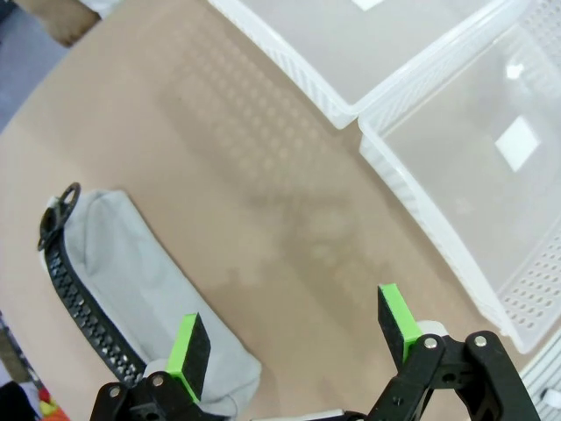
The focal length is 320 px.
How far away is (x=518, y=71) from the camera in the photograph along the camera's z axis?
23.9 centimetres

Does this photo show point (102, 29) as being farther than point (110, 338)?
Yes

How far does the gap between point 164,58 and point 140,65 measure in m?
0.026

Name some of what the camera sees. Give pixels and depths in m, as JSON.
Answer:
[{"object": "pouch", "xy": [131, 289], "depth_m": 0.225}]

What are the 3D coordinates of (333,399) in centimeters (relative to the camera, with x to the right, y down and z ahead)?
(4.6, 16.3, 24.9)

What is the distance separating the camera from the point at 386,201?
252 mm

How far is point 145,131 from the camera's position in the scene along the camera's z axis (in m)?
0.265

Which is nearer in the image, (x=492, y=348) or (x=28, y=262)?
(x=492, y=348)

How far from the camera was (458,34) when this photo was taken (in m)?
0.178

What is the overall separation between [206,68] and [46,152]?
196 millimetres

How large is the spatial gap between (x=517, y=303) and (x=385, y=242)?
134mm

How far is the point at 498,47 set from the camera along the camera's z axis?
0.241 metres

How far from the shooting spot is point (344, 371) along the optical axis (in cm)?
24.9

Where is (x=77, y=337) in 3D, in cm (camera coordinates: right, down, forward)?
(-21.1, 12.6, 26.5)

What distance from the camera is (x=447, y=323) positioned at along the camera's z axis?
0.245 m

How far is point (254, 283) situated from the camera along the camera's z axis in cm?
25.6

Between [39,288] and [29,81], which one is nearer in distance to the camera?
[39,288]

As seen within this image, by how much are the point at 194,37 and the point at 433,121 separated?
0.234 m
